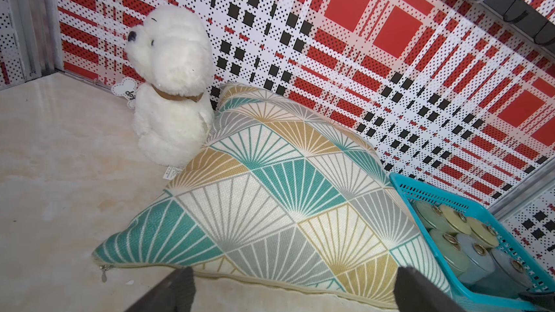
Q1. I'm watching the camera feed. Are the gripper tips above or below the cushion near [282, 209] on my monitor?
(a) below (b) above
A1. a

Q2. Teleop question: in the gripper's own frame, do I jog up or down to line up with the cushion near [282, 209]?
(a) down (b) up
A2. a

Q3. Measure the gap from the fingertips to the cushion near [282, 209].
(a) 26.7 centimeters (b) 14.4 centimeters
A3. b

